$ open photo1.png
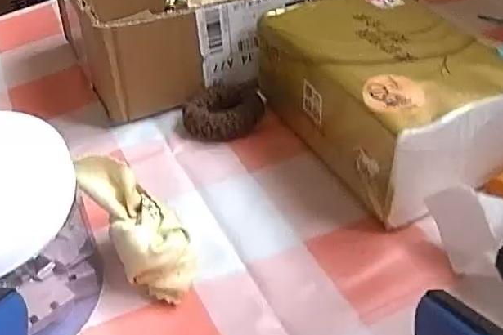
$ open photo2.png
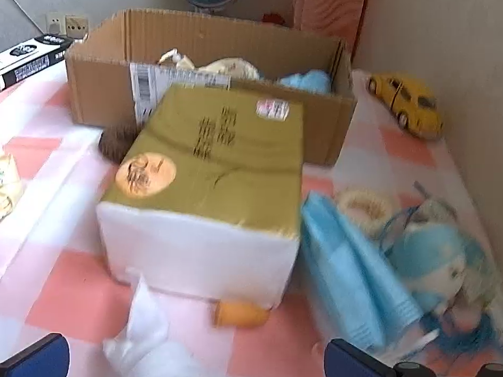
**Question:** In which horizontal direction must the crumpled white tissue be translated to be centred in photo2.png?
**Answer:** right

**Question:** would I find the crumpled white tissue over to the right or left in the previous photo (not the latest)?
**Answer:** right

